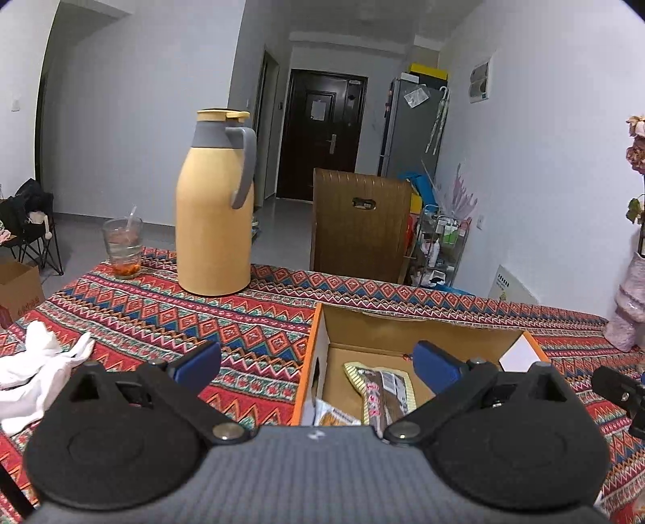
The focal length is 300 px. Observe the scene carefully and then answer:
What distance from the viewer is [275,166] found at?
440.3 cm

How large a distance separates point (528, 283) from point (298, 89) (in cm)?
422.7

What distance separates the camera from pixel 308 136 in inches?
170.76

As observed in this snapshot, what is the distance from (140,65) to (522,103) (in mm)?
3155

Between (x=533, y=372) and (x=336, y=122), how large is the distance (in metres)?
4.74

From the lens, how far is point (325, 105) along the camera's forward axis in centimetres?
411.8

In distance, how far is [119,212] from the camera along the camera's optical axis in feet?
8.88

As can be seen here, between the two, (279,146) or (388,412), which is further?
(279,146)

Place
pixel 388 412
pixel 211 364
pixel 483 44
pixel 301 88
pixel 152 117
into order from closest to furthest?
pixel 211 364 < pixel 388 412 < pixel 483 44 < pixel 152 117 < pixel 301 88

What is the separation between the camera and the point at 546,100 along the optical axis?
955 millimetres

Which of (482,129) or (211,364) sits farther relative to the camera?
(482,129)

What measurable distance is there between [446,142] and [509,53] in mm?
1239

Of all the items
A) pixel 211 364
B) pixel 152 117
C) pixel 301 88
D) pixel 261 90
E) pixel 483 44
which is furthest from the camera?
pixel 301 88

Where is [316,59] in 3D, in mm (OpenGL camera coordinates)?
(-25, 3179, -3756)

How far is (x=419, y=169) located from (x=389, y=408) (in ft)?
9.41

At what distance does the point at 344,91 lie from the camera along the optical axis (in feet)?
13.11

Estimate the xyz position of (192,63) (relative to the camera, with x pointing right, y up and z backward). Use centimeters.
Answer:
(-112.7, 184.2, -206.7)

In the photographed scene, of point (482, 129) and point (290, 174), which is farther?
point (290, 174)

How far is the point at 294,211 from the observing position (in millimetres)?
4030

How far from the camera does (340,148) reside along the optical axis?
4.38m

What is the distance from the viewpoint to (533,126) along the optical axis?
1098mm

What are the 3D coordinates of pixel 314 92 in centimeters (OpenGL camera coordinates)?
(-5.0, 269.8, -403.9)

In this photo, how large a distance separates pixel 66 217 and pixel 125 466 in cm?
426.3
